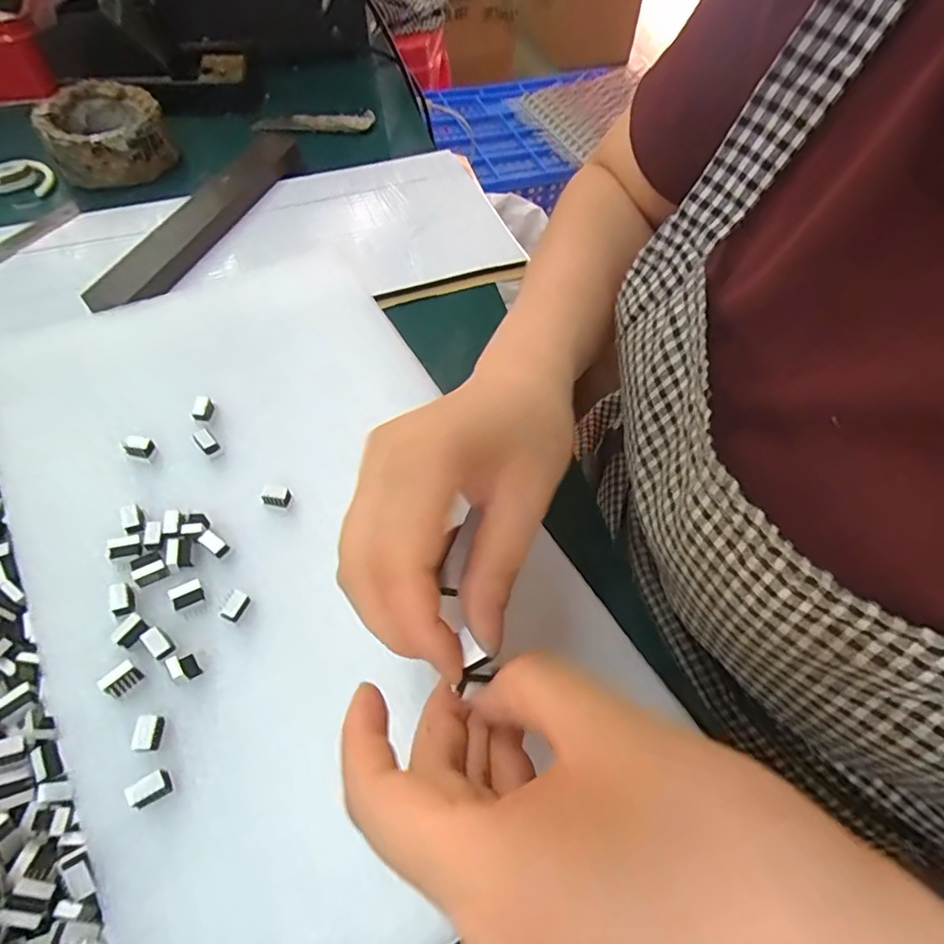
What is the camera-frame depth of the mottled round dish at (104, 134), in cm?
42.4
